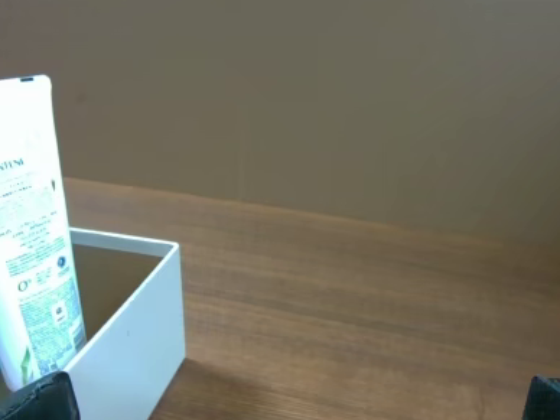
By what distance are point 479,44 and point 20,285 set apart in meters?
0.49

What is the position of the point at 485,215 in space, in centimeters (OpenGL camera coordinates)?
(26.4, -0.7, -58.3)

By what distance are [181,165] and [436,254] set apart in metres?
0.36

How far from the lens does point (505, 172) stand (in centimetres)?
55.5

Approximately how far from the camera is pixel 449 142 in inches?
21.96

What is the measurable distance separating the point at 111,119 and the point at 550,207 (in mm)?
587

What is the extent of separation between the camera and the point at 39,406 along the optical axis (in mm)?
83

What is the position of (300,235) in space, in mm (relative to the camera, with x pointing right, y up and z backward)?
(27, -32, -575)

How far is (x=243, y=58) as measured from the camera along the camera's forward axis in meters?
0.58

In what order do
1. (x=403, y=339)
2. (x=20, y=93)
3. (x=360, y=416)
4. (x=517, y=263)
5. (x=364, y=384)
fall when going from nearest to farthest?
(x=20, y=93)
(x=360, y=416)
(x=364, y=384)
(x=403, y=339)
(x=517, y=263)

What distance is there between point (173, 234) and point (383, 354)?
29.4 cm

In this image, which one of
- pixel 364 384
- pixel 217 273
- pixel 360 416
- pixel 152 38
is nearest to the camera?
pixel 360 416

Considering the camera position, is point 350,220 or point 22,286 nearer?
point 22,286

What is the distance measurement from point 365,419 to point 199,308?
184mm

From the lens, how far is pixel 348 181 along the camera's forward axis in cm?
61.0

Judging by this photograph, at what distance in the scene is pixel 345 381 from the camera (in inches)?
13.88

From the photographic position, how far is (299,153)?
2.011ft

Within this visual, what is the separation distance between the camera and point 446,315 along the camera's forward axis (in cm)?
43.6

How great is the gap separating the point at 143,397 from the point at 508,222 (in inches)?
18.94

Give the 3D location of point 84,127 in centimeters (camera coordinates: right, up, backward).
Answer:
(-27.2, 11.5, -67.8)

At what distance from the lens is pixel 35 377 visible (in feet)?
0.94

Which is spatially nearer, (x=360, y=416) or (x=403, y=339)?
(x=360, y=416)

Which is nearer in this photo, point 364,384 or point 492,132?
point 364,384
